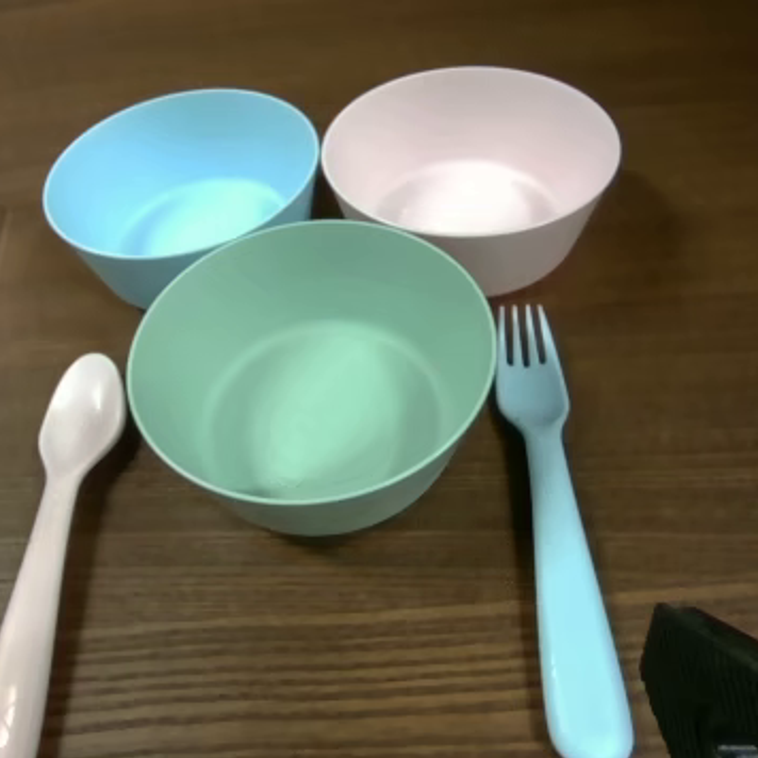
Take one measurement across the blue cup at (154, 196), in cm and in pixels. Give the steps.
Physical size ~ 11.8 cm
Endpoints: (70, 243), (303, 115)
Apparent size = sqrt((303 - 70)**2 + (243 - 115)**2) = 266 px
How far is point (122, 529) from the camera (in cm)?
24.2
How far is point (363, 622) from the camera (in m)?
0.21
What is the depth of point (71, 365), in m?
0.29
